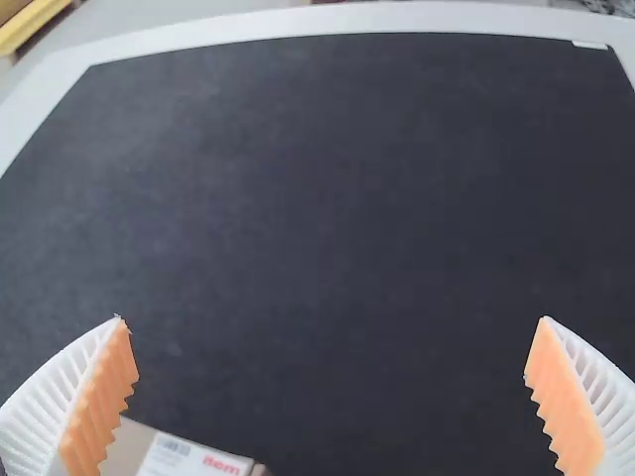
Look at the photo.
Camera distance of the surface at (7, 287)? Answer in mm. About 572 millimetres
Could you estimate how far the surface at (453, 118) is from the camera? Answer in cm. About 64.5 centimetres
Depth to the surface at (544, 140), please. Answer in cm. About 59.4 centimetres
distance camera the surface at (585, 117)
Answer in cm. About 61.4 centimetres
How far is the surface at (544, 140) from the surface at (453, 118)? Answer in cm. About 11.8 centimetres
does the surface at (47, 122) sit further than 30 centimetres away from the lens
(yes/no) Yes
